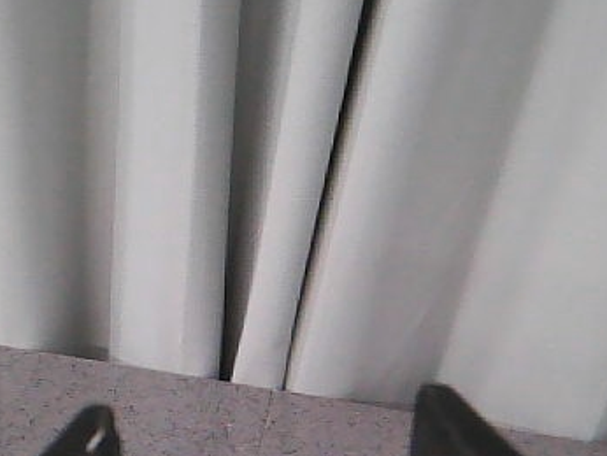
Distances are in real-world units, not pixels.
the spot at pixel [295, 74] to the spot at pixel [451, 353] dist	279 mm.
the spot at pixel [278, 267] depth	620 mm.
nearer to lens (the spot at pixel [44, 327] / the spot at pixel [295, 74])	The spot at pixel [295, 74].
